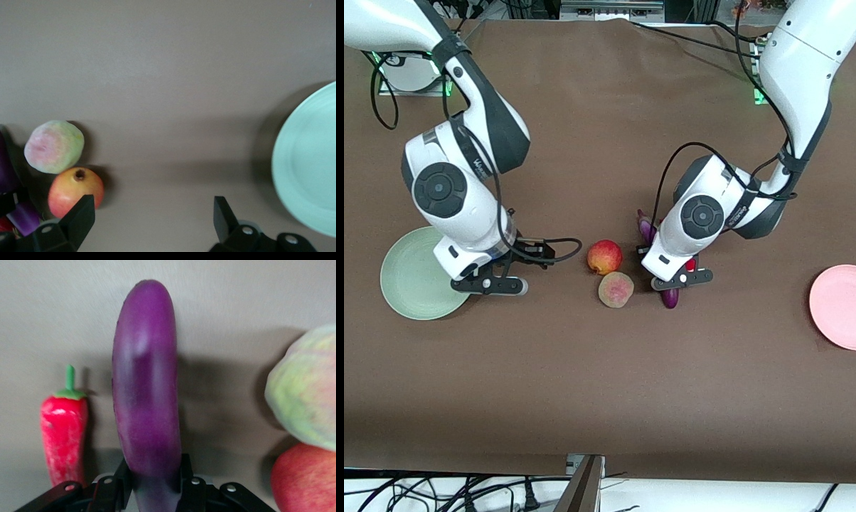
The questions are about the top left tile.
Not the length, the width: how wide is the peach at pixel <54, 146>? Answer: 2.9 in
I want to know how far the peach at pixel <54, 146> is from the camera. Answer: 11.0 in
